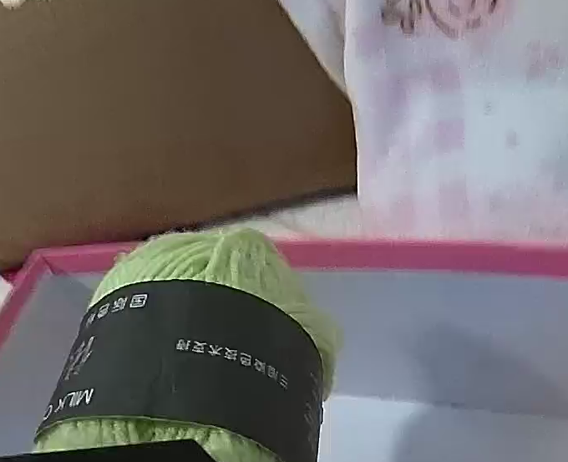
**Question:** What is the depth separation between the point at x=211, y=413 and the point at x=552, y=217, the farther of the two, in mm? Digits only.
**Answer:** 101

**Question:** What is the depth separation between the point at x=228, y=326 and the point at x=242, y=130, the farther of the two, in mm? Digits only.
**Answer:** 218

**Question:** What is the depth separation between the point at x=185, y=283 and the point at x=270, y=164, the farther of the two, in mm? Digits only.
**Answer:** 222

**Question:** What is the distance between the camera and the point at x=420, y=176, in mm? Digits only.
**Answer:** 260

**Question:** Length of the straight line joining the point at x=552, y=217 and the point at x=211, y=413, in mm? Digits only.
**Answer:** 159

